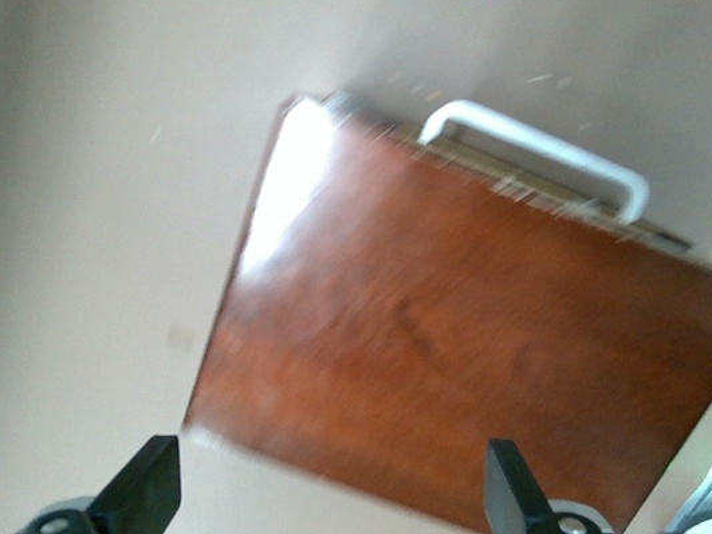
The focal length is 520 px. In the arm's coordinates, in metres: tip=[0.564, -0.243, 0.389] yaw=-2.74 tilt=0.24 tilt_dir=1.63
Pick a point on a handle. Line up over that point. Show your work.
Handle: at (465, 113)
Spot straight below the gripper: (374, 261)
Error right in the picture ~ 0.078 m
Error up in the picture ~ 0.081 m
Picture right, in the arm's axes = (cos(yaw), sin(yaw)) = (cos(-2.74), sin(-2.74)) = (-0.920, -0.391)
Picture up, in the arm's axes = (-sin(yaw), cos(yaw)) = (0.391, -0.920)
Move = error right * picture right + error up * picture up = 0.078 * (-0.920, -0.391) + 0.081 * (0.391, -0.920) = (-0.040, -0.105) m
New position = tip + move = (0.564, -0.243) + (-0.040, -0.105) = (0.524, -0.348) m
Distance to move = sqrt((-0.040)**2 + (-0.105)**2) = 0.112 m
Already lined up (within 0.02 m)? 0.112 >= 0.02, so no
